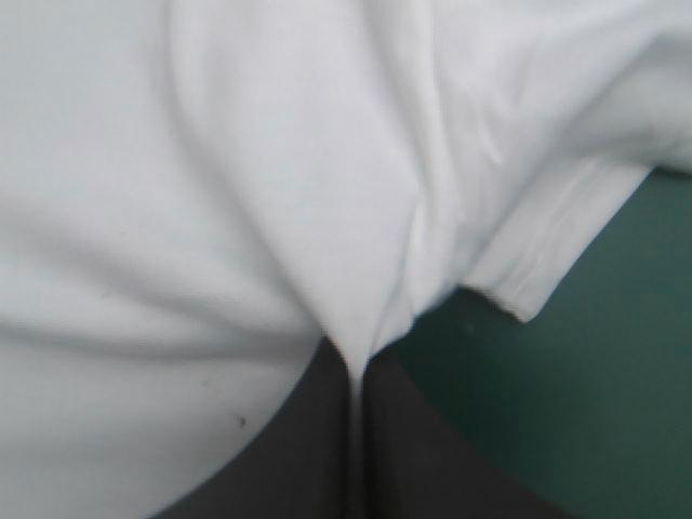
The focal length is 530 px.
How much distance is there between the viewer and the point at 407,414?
0.085 meters

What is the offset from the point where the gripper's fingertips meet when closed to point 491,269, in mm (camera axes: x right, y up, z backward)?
(46, 21, -49)

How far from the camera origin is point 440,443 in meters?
0.077

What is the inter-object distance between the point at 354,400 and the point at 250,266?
0.053 meters

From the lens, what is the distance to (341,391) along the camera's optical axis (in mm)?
94

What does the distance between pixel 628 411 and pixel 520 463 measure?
1.53 inches

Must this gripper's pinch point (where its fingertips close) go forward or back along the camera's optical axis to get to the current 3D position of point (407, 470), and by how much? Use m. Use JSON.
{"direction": "back", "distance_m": 0.053}

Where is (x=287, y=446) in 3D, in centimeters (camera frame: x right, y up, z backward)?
(-0.8, -3.0, -7.7)

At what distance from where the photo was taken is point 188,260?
144 millimetres

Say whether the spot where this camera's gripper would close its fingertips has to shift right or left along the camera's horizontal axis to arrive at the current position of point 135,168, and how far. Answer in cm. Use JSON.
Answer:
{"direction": "left", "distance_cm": 6.0}

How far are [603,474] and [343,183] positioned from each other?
0.129 meters

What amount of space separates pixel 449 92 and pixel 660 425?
12.7 cm

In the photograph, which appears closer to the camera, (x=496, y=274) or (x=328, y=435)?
(x=328, y=435)

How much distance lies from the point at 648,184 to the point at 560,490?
10.5 cm

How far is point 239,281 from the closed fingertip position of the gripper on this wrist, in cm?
4.0

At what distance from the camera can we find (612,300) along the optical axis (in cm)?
17.9

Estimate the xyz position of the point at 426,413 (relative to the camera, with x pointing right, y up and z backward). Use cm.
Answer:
(1.3, -2.9, -8.6)

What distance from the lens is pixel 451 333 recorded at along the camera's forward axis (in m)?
0.184

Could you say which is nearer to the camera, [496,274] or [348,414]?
[348,414]

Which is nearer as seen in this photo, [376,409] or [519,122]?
[376,409]

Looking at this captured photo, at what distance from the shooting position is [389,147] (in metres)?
0.144

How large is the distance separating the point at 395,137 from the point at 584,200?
7.2 cm

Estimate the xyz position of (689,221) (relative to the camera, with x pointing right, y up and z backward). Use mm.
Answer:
(114, 4, -178)

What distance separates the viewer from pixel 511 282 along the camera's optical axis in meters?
0.175

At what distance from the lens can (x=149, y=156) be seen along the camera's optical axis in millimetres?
150
